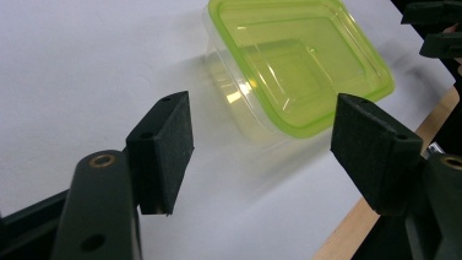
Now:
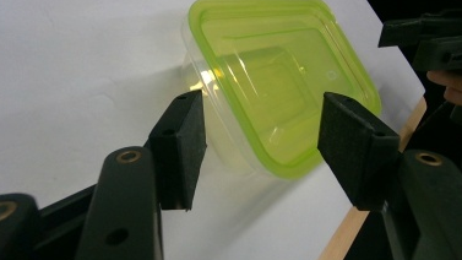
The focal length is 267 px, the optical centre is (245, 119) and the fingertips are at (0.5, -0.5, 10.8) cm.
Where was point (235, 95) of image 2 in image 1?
[256, 80]
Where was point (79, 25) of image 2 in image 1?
[121, 23]
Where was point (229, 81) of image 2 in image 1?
[250, 68]
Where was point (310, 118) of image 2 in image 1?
[328, 101]
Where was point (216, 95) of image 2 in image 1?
[238, 79]
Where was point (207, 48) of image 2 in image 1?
[229, 38]
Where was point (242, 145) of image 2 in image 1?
[263, 120]
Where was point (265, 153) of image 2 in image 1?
[287, 125]
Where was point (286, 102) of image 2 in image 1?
[303, 86]
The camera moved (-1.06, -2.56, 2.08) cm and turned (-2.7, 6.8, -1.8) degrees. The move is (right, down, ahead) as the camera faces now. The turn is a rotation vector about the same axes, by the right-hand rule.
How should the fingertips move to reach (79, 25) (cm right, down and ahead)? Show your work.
Match in image 1: (121, 23)
Lens distortion: small
Without the rotation = (121, 23) rotated by (2.7, -6.8, 1.8) degrees = (81, -3)
Disparity in y = -3 - 25 = -28 px
Pixels from centre = -3 - 119 = -122 px
Depth = (focal length × move down - pixels from centre × move ahead) / disparity = (267 × (-2.56) - (-122) × 2.08) / (-28) = (-683.52 - (-253.76)) / (-28) = -429.76 / (-28) = 15.3 cm
Right of the camera = (x - centre x) × depth / focal length = (79 - 245) × 15.3 / 267 = -9.5 cm
Down from the camera = (y - centre y) × depth / focal length = (25 - 119) × 15.3 / 267 = -5.4 cm
From the fingertips = (right, down, depth) - fingertips = (-9.5, -5.4, 15.3) - (0.5, -0.5, 10.8) = (-10.0, -4.9, 4.5) cm
Between the fingers? no
